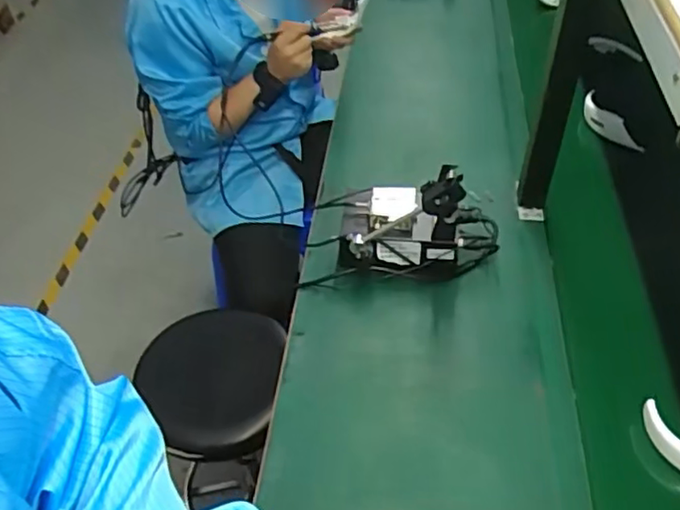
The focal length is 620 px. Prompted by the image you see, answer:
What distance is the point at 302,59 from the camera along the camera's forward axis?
1190 millimetres

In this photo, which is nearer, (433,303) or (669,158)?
(433,303)

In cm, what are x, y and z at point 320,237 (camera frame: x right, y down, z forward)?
(-3.1, -2.8, 100.0)

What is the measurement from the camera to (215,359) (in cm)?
113.5

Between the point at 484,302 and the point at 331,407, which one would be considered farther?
the point at 484,302

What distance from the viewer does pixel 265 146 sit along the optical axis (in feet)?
4.63

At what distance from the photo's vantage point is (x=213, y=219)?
1396mm

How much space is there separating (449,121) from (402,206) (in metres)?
0.57

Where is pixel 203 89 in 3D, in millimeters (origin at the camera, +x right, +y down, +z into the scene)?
(-267, -323, 1226)

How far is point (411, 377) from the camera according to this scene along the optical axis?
0.84 m

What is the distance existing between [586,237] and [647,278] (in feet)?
0.51

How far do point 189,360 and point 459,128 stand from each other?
2.588 ft

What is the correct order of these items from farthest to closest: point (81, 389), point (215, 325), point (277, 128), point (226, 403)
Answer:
point (277, 128), point (215, 325), point (226, 403), point (81, 389)

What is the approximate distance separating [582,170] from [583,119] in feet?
0.36

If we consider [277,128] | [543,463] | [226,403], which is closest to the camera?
[543,463]

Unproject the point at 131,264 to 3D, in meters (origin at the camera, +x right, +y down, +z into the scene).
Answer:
(-0.752, 0.034, 2.253)

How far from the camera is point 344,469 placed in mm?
749

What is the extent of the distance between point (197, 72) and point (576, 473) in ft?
3.17

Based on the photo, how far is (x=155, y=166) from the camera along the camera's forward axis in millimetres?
1547

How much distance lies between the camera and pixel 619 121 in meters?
1.19

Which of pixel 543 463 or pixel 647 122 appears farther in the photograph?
pixel 647 122

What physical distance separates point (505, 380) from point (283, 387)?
299 millimetres

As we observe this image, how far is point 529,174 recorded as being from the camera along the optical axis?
1.08 metres
